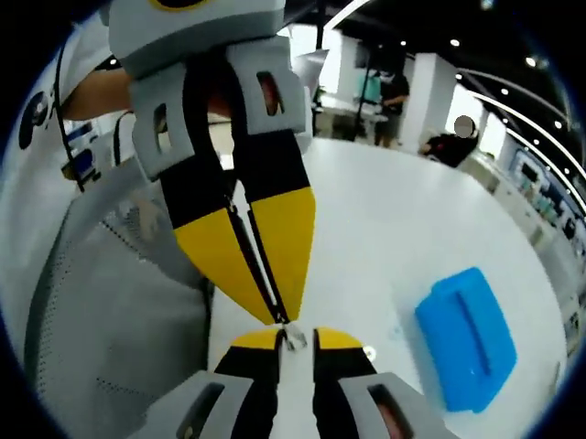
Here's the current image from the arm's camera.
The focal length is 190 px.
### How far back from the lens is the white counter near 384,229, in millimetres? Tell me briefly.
304 mm from the camera.

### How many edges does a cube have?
Twelve edges

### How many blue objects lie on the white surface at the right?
There is one blue object there.

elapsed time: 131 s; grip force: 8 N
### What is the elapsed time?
The elapsed time is 131 s.

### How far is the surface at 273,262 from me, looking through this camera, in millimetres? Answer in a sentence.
That's 63 mm.

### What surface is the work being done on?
A white tabletop

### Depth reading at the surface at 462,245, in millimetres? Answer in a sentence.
The surface at 462,245 sits about 295 mm away.

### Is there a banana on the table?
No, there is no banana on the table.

